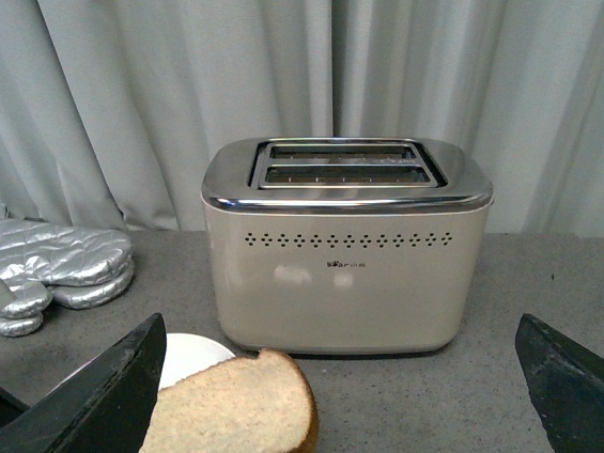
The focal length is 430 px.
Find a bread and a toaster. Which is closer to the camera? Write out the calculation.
Bread: pixel (232, 417), depth ≈ 28.7 cm
Toaster: pixel (345, 256), depth ≈ 35.8 cm
Compare the depths: 28.7 < 35.8
Closer: bread
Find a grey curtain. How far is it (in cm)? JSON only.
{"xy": [277, 64], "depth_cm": 53.0}
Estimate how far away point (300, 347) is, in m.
0.42
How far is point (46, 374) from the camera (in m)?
0.42
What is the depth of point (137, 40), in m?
0.52
